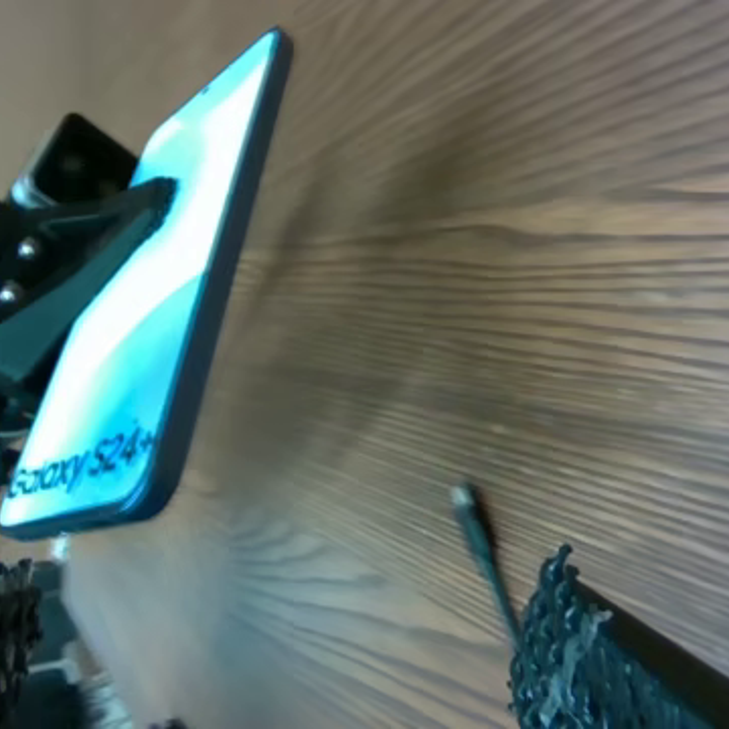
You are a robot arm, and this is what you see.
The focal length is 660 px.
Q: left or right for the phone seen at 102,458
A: left
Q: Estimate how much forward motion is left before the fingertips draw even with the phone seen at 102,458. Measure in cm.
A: around 4.9 cm
